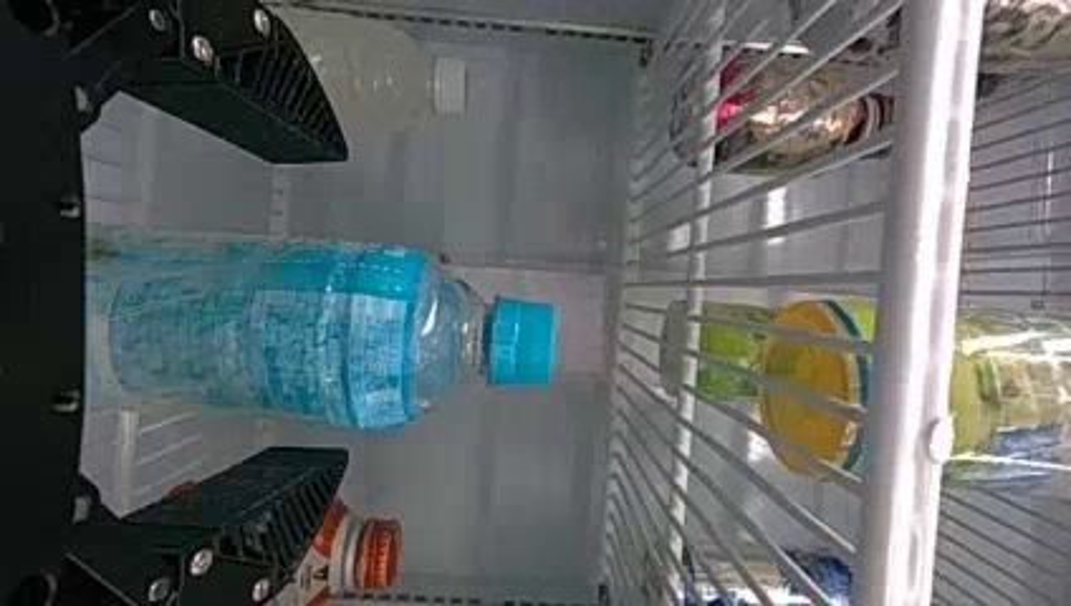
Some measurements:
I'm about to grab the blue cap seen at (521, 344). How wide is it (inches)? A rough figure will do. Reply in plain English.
1 inch
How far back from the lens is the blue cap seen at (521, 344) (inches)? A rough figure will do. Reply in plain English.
About 7 inches from the camera.
